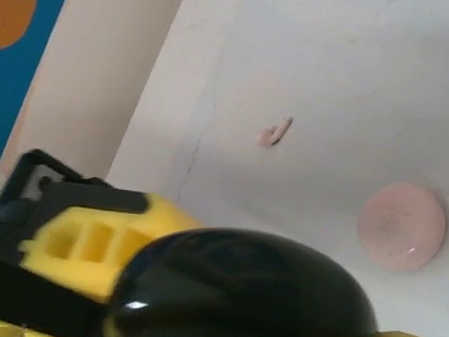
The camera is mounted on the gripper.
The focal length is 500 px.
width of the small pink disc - 4.7 centimeters
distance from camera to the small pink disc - 26.7 centimeters
